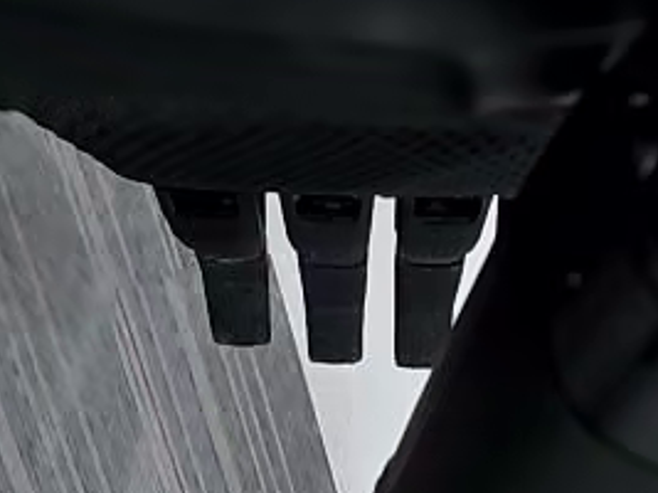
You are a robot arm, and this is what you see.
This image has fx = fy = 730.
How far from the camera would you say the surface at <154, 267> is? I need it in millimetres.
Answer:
That's 669 millimetres.
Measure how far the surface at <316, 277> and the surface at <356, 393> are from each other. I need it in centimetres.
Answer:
Around 51.6 centimetres, point to point.
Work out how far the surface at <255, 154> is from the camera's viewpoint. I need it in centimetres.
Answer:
The depth is 8.2 centimetres.
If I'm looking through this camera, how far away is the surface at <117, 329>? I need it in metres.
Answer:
About 0.640 metres from the camera.
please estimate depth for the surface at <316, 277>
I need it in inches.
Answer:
Close to 6.1 inches.
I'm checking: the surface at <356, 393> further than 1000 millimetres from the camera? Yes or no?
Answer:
No.
